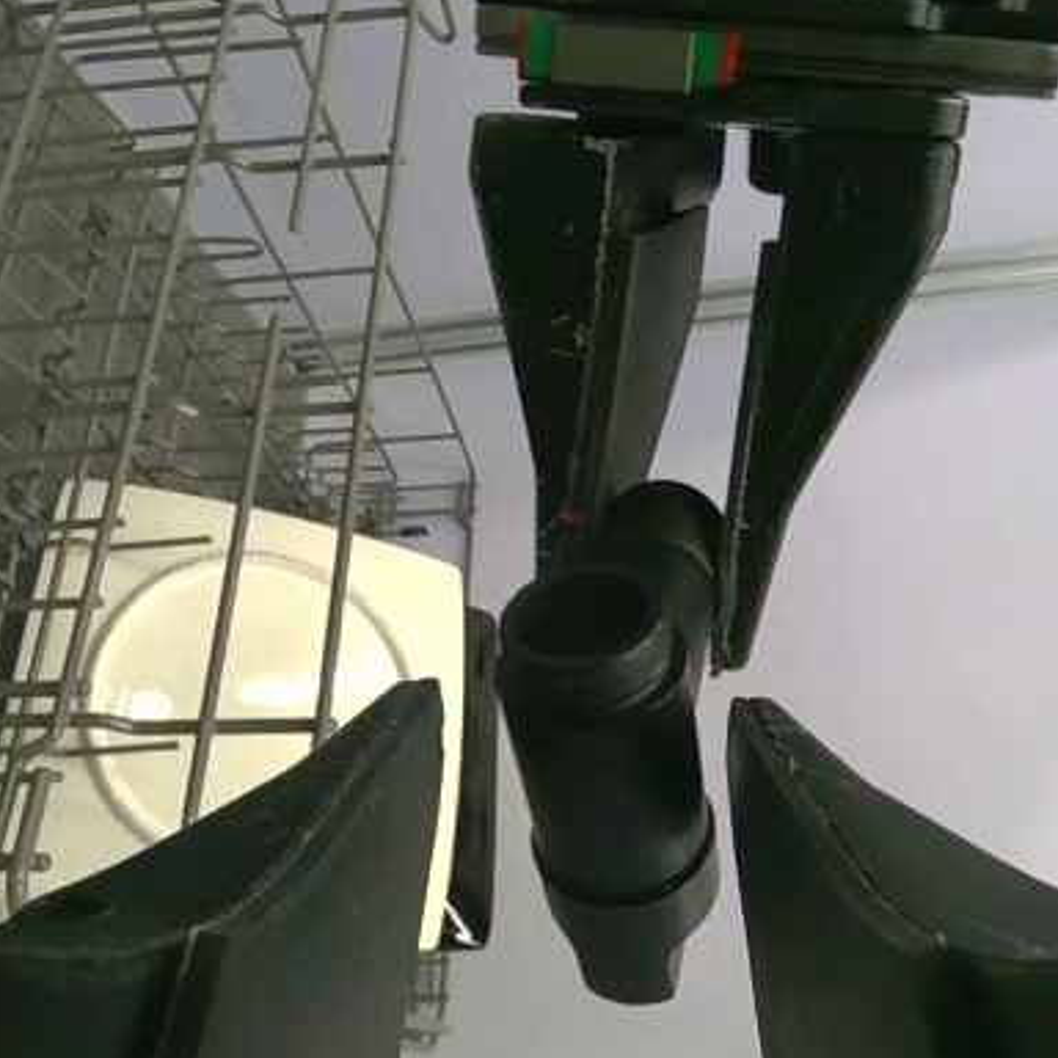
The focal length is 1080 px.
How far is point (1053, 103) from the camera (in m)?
0.746
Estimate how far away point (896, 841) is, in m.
0.089
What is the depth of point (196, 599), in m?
0.515
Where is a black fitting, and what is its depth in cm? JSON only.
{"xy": [604, 637], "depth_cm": 12.1}
